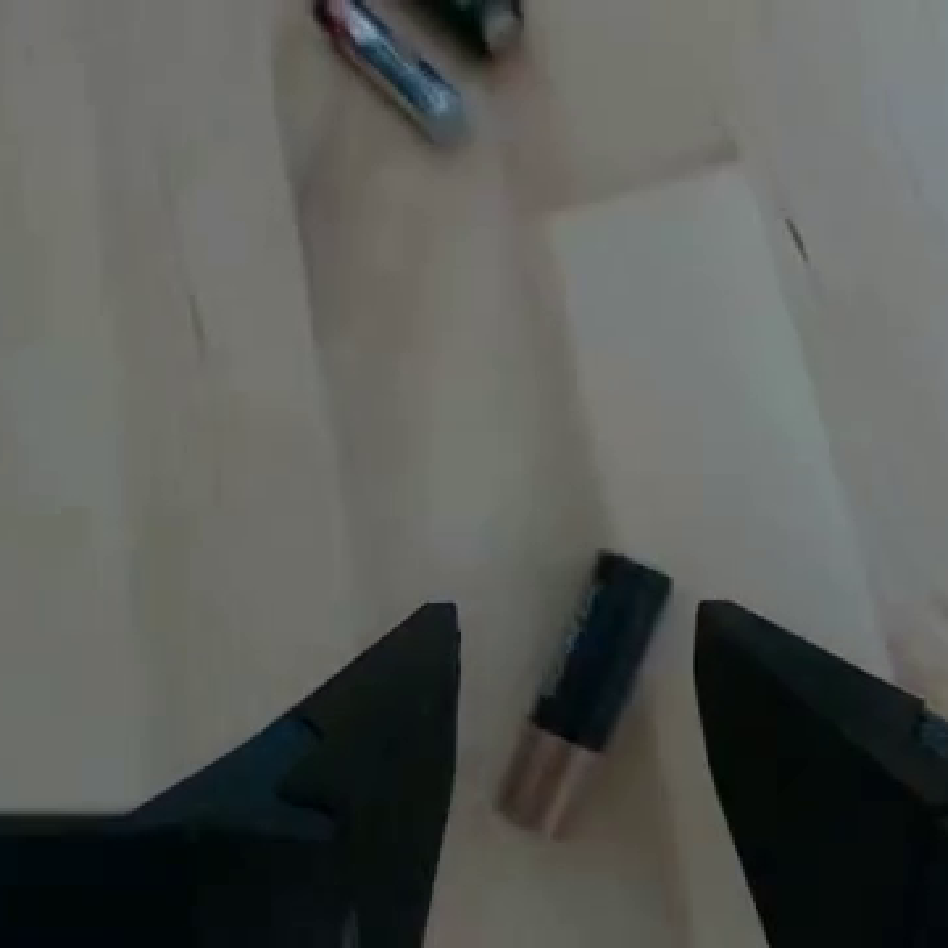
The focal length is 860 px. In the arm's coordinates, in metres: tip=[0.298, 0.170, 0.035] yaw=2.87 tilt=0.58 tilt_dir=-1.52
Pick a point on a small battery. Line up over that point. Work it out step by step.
Small battery: pixel (583, 693)
Where the gripper would land: (597, 628)
Gap right in the image ≈ -0.003 m
Gap up in the image ≈ -0.011 m
Image right, in the arm's axes = (cos(yaw), sin(yaw)) = (cos(2.87), sin(2.87)) = (-0.963, 0.268)
Image up, in the arm's axes = (-sin(yaw), cos(yaw)) = (-0.268, -0.963)
Move = gap right × image right + gap up × image up = -0.003 × (-0.963, 0.268) + (-0.011) × (-0.268, -0.963) = (0.006, 0.010) m
New position = tip + move = (0.298, 0.170) + (0.006, 0.010) = (0.304, 0.180) m
Length of the move = √(0.006² + 0.010²) = 0.012 m
Lined up before moving (within 0.02 m)? 0.012 < 0.02, so yes
